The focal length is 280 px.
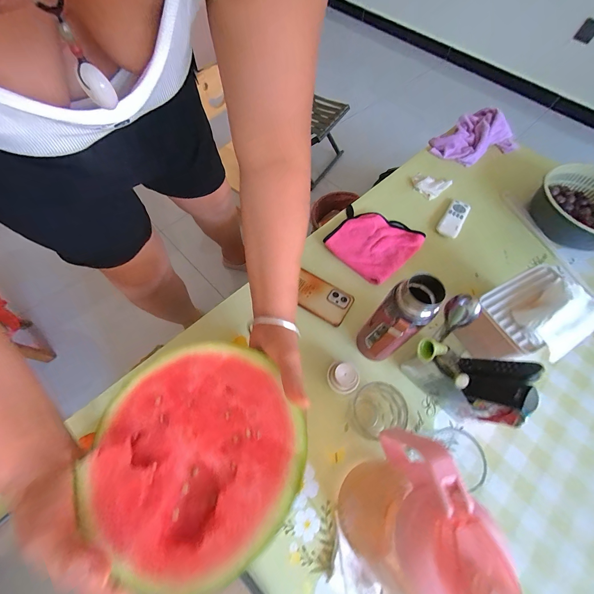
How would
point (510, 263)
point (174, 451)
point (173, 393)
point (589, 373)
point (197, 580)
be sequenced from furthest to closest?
point (510, 263)
point (589, 373)
point (173, 393)
point (174, 451)
point (197, 580)

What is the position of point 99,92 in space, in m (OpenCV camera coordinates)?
(-0.124, -0.128, 0.173)

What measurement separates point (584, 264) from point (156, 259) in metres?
1.001

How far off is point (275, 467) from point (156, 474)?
0.348 feet

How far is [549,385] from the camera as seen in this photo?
0.519 meters

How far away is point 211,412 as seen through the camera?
0.281 m

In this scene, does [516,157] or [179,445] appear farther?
[516,157]

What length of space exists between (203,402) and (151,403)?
55 millimetres

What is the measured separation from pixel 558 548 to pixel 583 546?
0.144 feet

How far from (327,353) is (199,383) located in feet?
0.910

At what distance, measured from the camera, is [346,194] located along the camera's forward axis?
3.374ft

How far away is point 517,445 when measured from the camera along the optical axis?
1.503ft

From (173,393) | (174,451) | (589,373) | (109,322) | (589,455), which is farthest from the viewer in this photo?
(109,322)

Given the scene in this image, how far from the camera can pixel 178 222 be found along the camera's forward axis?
3.758ft

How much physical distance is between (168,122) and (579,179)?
37.68 inches

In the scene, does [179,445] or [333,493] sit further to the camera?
[333,493]

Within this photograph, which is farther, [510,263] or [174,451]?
[510,263]

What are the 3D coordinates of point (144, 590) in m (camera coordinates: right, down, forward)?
(-0.111, 0.214, 0.202)

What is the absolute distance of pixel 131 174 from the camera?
0.508 metres

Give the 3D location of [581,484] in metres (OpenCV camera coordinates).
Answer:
(0.459, 0.302, 0.445)

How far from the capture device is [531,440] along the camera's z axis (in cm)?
46.7

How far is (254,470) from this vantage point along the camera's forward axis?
246 millimetres

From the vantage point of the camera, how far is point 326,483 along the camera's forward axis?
424 mm
